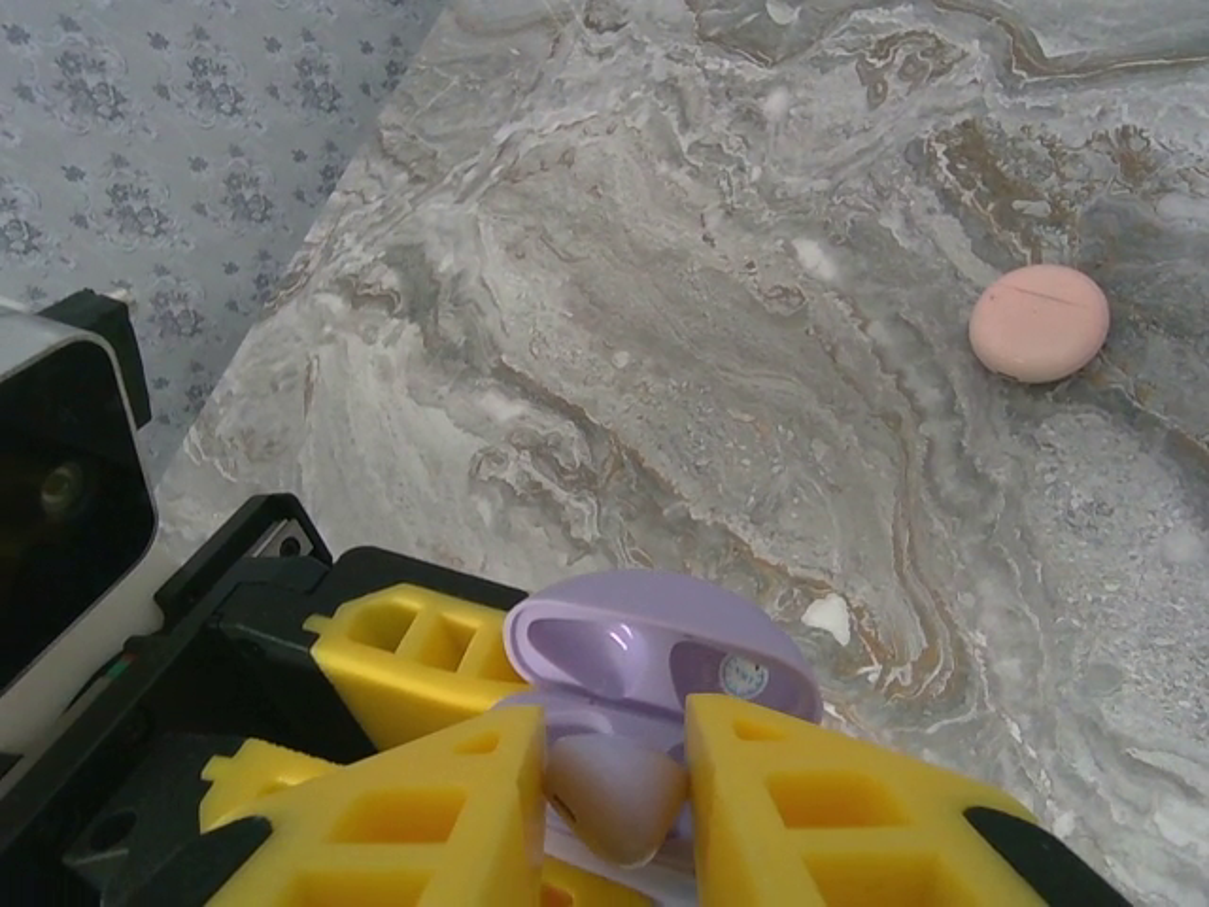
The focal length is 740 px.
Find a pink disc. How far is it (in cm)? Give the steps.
Location: (1039, 322)
Opposite edges: (1038, 265), (1038, 382)
Apparent span = 382 - 265 = 117 px
Actual span ≈ 4.8 cm
Distance from the camera = focal length × actual span / apparent span = 740 × 4.8 / 117 = 30.4 cm
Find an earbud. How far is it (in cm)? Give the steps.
Location: (618, 792)
Opposite edges: (584, 841), (634, 742)
Apparent span = √((634 - 584)² + (841 - 742)²) = 111 px
Actual span ≈ 1.4 cm
Distance from the camera = focal length × actual span / apparent span = 740 × 1.4 / 111 = 9.3 cm
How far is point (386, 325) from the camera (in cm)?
52.2
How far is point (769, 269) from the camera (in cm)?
38.3
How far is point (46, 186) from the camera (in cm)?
51.9
